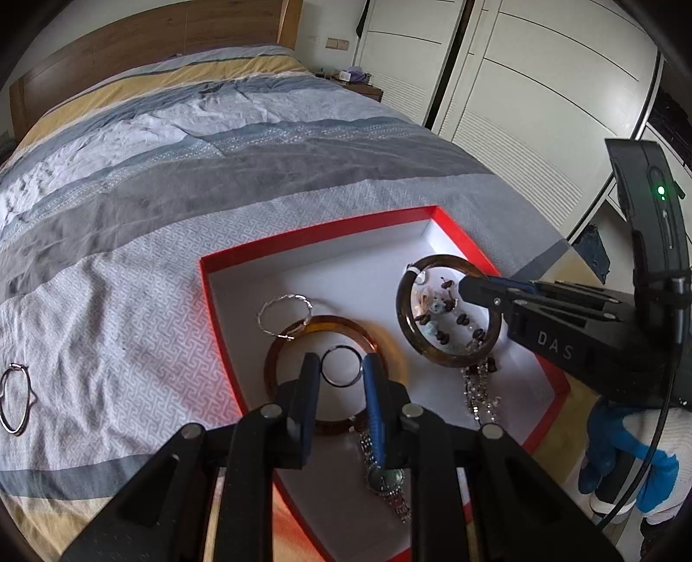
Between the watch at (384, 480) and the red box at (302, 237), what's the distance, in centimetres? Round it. 16 centimetres
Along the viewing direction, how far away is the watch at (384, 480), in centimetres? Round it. 12 centimetres
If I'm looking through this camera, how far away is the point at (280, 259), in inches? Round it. 7 inches
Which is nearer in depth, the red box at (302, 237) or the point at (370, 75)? The red box at (302, 237)
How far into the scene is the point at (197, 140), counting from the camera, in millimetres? 322 millimetres
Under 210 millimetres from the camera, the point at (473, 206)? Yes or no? No
